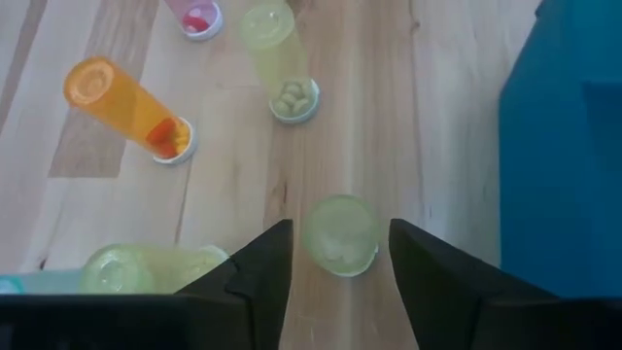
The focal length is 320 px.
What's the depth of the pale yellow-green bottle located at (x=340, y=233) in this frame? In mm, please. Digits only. 147
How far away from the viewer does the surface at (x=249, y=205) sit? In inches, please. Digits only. 6.3
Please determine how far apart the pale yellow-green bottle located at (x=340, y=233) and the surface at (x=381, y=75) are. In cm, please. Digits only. 8.9
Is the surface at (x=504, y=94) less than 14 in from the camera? yes
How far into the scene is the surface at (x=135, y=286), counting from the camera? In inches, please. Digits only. 3.8
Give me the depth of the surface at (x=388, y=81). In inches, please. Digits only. 6.7
